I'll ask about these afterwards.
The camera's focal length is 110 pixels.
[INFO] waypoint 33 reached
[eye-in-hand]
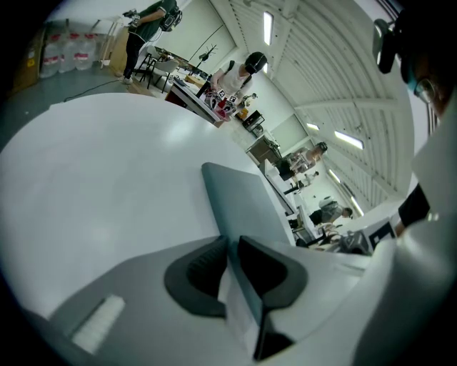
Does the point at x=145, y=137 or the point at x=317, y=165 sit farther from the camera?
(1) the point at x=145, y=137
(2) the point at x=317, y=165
2
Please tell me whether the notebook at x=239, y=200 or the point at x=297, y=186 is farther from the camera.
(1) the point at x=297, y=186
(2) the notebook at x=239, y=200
1
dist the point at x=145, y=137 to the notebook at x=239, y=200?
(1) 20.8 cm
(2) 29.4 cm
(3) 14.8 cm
3
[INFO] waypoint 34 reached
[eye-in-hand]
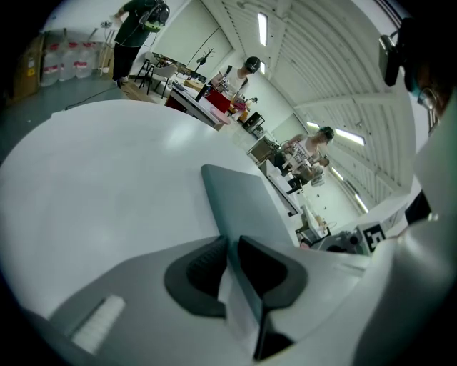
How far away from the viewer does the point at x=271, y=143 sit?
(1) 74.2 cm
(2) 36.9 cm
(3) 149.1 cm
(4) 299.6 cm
4
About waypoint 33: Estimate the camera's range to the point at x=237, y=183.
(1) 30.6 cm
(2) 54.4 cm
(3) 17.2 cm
3
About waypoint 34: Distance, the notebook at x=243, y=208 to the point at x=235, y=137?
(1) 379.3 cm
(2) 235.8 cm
1
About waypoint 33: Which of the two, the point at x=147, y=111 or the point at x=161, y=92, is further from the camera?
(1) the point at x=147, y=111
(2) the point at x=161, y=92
2
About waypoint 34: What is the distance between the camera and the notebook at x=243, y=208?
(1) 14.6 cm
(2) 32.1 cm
1
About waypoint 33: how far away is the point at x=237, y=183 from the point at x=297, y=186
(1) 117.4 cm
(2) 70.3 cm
1
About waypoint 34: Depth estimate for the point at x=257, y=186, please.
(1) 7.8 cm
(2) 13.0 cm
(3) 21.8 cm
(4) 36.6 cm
3
